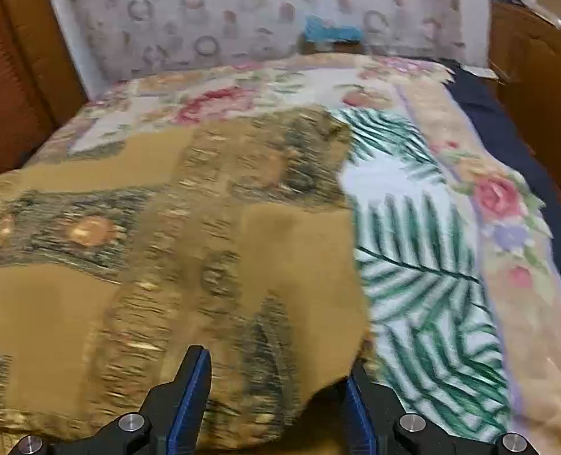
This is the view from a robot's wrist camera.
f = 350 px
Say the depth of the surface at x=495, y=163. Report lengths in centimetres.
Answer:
In this image, the depth of the surface at x=495, y=163 is roughly 71.0 cm.
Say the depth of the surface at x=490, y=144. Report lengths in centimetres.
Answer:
In this image, the depth of the surface at x=490, y=144 is roughly 78.0 cm.
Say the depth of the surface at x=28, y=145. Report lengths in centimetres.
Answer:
In this image, the depth of the surface at x=28, y=145 is roughly 104.8 cm.
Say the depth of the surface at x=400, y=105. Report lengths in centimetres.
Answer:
In this image, the depth of the surface at x=400, y=105 is roughly 94.0 cm.
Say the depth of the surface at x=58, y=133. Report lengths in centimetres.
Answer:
In this image, the depth of the surface at x=58, y=133 is roughly 111.0 cm.
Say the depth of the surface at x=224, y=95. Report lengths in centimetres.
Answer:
In this image, the depth of the surface at x=224, y=95 is roughly 112.7 cm.
